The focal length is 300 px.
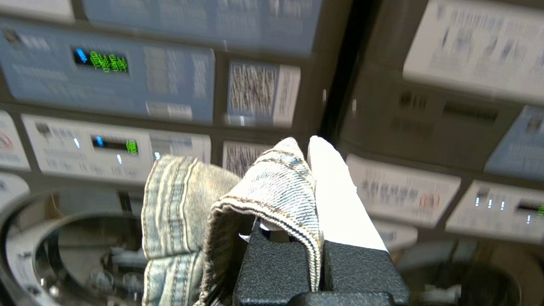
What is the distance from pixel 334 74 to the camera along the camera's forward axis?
44.9cm

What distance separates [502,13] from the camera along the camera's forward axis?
34.5 cm

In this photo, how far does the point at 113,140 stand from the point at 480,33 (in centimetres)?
52.1

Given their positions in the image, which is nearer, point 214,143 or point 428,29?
point 428,29

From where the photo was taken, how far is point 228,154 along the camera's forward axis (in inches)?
19.36

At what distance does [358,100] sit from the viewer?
0.440 meters

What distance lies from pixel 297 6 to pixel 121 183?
39.5 cm

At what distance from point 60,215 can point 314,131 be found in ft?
1.646

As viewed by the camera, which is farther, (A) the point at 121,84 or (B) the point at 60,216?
(B) the point at 60,216

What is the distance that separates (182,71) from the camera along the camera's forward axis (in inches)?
16.08

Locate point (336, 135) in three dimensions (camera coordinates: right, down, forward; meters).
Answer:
(0.106, -0.029, 0.493)

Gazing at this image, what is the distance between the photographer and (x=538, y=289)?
0.645 m

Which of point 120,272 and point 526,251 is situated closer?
point 526,251

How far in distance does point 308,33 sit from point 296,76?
5.9 centimetres

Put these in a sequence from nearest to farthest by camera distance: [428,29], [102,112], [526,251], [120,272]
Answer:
[428,29] < [102,112] < [526,251] < [120,272]

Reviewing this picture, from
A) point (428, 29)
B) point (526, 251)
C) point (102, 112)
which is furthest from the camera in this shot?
point (526, 251)

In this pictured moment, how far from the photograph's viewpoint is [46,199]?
548 mm

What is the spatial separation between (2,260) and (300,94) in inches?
28.59

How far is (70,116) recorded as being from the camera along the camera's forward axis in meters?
0.443

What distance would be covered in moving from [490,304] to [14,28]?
3.427 feet

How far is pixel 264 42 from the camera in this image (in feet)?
1.287

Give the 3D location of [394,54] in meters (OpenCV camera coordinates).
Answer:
(0.157, -0.127, 0.387)

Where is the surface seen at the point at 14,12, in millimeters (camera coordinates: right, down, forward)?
(-306, -167, 366)
